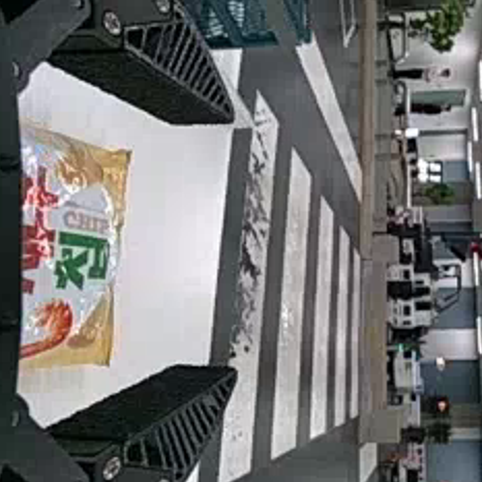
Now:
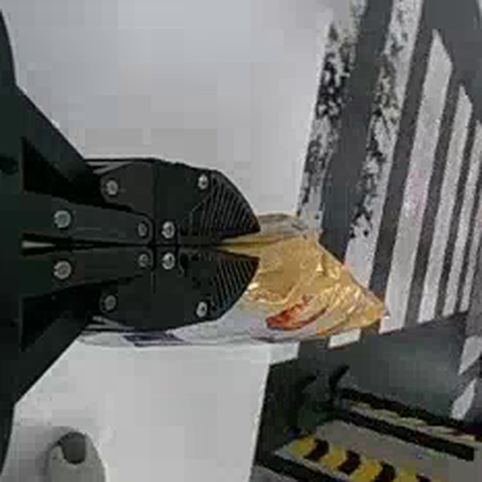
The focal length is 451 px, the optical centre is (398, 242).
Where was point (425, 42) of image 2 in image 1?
[284, 159]
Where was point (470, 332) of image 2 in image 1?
[363, 439]
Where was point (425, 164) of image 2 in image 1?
[297, 271]
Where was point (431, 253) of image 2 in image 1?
[314, 361]
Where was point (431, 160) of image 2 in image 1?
[303, 267]
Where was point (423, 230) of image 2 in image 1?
[303, 338]
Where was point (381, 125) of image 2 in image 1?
[252, 238]
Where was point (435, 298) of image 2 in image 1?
[324, 409]
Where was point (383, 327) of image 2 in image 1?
[275, 451]
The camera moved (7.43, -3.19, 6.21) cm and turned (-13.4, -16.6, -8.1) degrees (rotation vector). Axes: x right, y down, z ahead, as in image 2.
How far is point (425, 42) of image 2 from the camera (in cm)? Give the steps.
Match in image 1: (284, 159)
Lens distortion: small
With the camera's turn undone = (284, 159) rotated by (13.4, 16.6, 8.1) degrees = (435, 39)
Parallax in x = 435 - 425 = 10 px
Pixels from centre = 435 - 398 = 37 px
Depth = (focal length · move right - pixels from centre · move ahead) / parallax = (451 · 7.43 - 37 · 6.21) / 10 = (3350.93 - 229.77) / 10 = 3121.16 / 10 = 312.1 cm
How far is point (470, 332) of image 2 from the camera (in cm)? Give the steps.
Match in image 1: (363, 439)
Lens distortion: small
With the camera's turn undone = (363, 439) rotated by (13.4, 16.6, 8.1) degrees = (474, 327)
Parallax in y = 327 - 332 = -5 px, too small to triangulate
Depth by eye ≈ 654.4 cm
